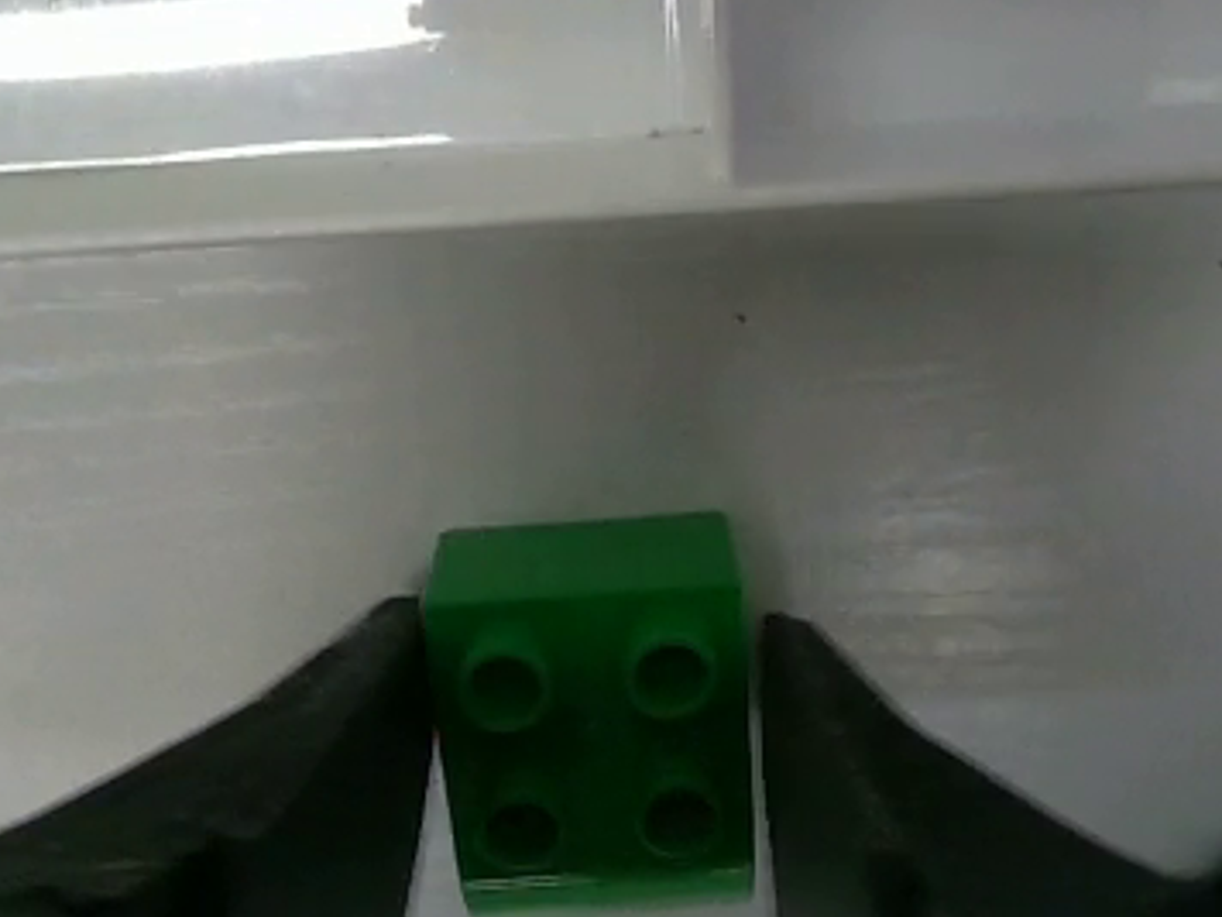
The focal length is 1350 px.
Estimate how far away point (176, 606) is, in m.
0.151
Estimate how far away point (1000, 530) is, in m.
0.152
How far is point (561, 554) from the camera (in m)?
0.141
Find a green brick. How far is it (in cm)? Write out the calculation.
Pixel: (588, 650)
Edge pixels: (579, 525), (601, 905)
Size in the image = sqrt((601 - 579)^2 + (905 - 525)^2) = 381 px
Actual size ≈ 4.1 cm
Depth = focal length * actual size / size in the image = 1350 * 4.1 / 381 = 14.5 cm
